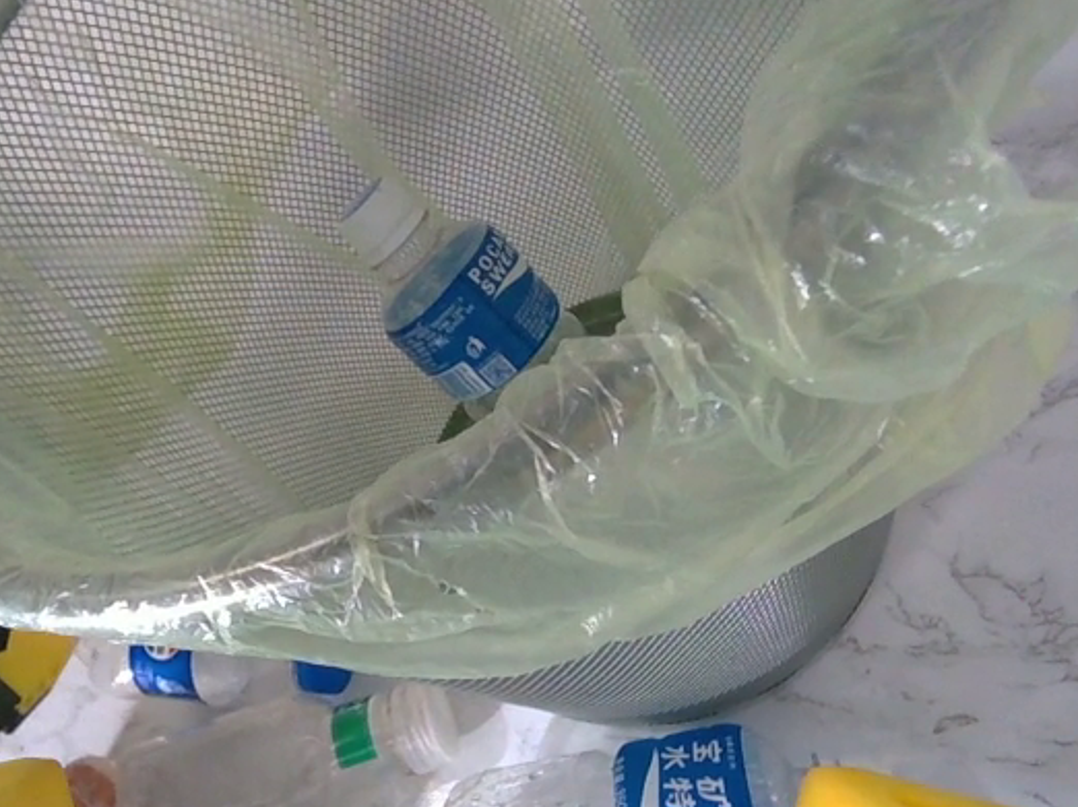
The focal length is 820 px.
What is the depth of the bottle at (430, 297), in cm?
32.7
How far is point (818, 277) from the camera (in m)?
0.08
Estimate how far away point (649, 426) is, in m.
0.09
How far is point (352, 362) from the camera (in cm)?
36.5
